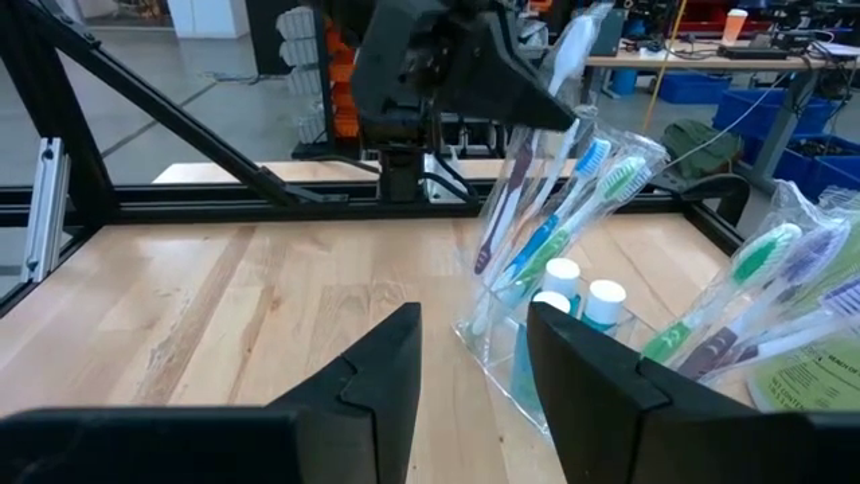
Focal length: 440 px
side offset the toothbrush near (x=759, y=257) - 121 millimetres right.
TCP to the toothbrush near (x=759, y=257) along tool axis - 64 millimetres.
